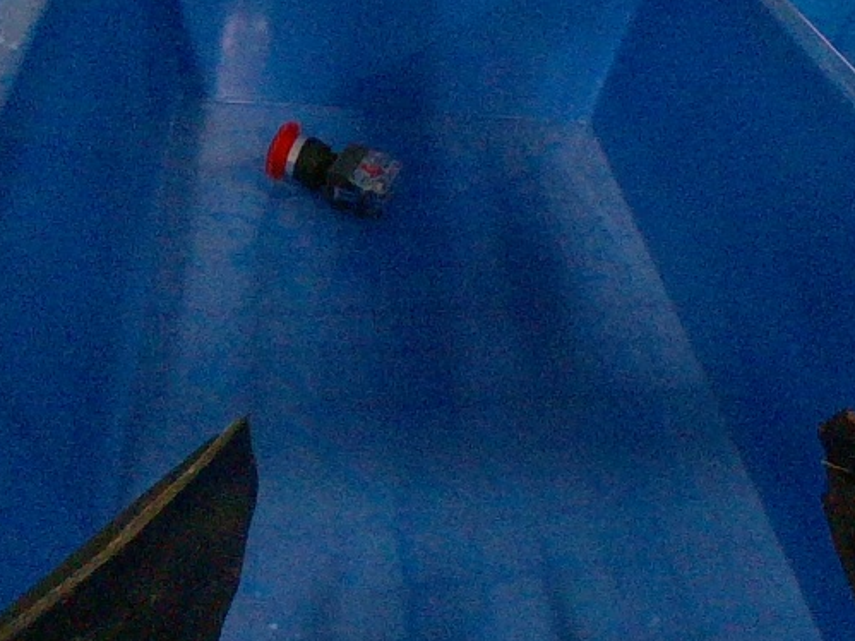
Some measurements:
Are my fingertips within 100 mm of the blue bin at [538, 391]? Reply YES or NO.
NO
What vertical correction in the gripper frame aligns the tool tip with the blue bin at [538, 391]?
down by 166 mm
